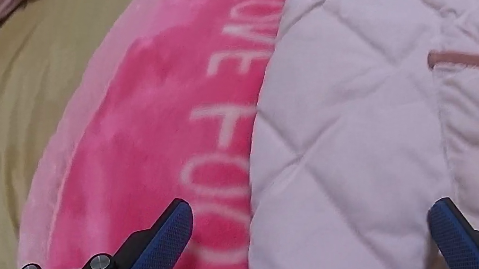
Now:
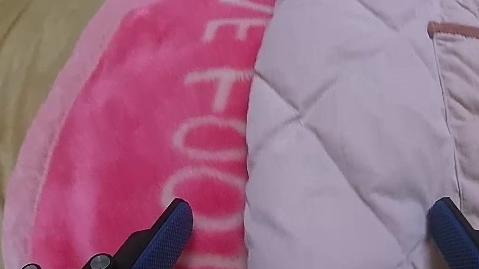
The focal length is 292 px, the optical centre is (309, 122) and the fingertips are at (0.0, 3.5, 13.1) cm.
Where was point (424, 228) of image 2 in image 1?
[423, 260]
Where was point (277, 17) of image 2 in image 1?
[278, 52]
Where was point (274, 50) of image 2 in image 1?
[276, 88]
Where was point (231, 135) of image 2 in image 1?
[235, 172]
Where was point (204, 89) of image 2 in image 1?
[209, 126]
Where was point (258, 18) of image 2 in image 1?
[260, 50]
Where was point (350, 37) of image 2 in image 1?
[349, 73]
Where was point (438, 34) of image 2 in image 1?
[438, 65]
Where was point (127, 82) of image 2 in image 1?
[134, 116]
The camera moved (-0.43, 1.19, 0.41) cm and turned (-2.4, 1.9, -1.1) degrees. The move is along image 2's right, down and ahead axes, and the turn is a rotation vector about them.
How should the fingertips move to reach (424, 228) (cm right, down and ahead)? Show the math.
In image 1: (423, 260)
Lens distortion: too large to triangulate
Estimated depth ~ 9.7 cm
Right of the camera ~ 4.3 cm
Down from the camera ~ 3.9 cm
Offset = (right, down, depth) - fingertips = (4.3, 3.9, 9.7) - (0.0, 3.5, 13.1) = (4.3, 0.4, -3.4) cm
Between the fingers? maybe
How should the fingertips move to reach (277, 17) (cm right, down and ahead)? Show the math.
In image 1: (278, 52)
Lens distortion: too large to triangulate
Estimated depth ~ 15.5 cm
Right of the camera ~ -1.8 cm
Down from the camera ~ -5.9 cm
Offset = (right, down, depth) - fingertips = (-1.8, -5.9, 15.5) - (0.0, 3.5, 13.1) = (-1.8, -9.4, 2.4) cm
Between the fingers? no
